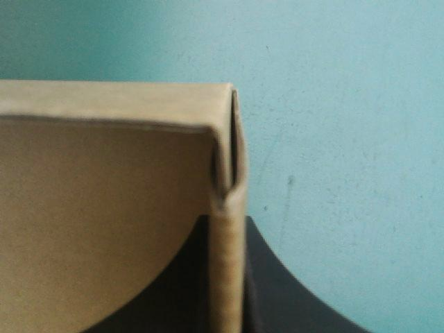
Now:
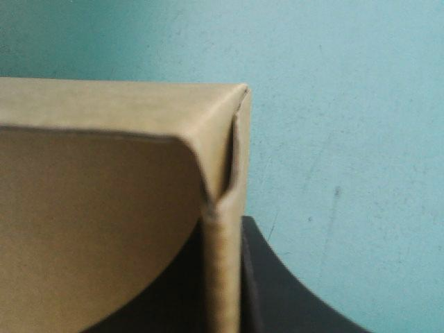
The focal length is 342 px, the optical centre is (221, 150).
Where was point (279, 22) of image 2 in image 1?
[227, 27]
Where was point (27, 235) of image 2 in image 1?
out of view
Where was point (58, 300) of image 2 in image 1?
out of view
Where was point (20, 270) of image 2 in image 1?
out of view
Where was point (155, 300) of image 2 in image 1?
on the gripper
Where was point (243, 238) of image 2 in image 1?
on the gripper
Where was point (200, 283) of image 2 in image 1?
on the gripper
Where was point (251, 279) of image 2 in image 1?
on the gripper
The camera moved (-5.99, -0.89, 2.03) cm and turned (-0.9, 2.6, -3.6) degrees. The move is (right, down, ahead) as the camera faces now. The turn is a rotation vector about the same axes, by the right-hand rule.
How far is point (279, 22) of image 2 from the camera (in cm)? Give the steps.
In image 1: (227, 27)
Lens distortion: small
Corrected for the turn = (227, 27) rotated by (0.9, -2.6, 3.6) degrees = (219, 21)
Shift in x = 219 − 279 = -60 px
Pixels from centre = 219 − 221 = -2 px
Depth = (focal length × move right − pixels from centre × move ahead) ÷ shift = (342 × (-5.99) − (-2) × 2.03) ÷ (-60) = (-2048.58 − (-4.06)) ÷ (-60) = -2044.52 ÷ (-60) = 34.1 cm
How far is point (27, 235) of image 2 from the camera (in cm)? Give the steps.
In image 1: out of view, so can't triangulate
Depth by eye ≈ 17.3 cm
